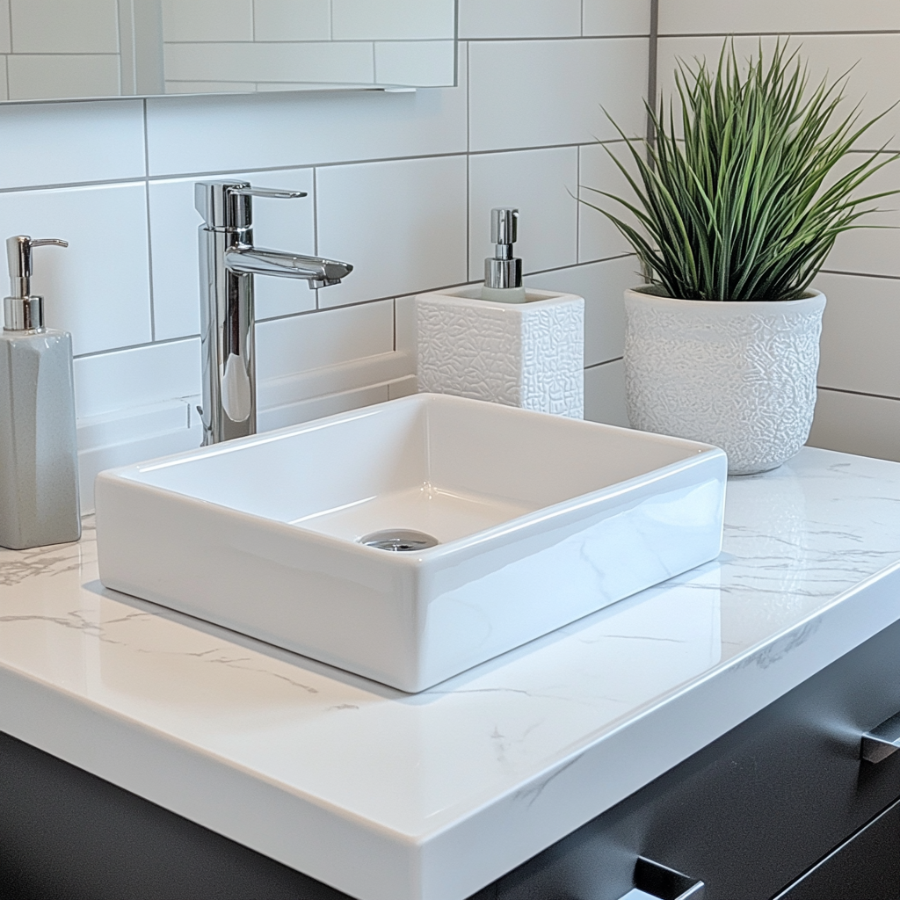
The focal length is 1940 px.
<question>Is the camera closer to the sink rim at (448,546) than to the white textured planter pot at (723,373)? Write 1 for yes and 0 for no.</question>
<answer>1</answer>
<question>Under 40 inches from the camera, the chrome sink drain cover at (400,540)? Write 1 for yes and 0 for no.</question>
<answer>0</answer>
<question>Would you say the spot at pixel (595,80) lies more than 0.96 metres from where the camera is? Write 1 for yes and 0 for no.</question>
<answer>1</answer>
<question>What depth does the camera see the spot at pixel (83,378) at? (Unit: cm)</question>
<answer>about 151.4 centimetres</answer>
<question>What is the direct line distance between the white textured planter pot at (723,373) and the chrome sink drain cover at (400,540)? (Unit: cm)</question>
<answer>about 32.2 centimetres</answer>
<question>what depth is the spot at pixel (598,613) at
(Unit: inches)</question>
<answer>about 52.5 inches</answer>
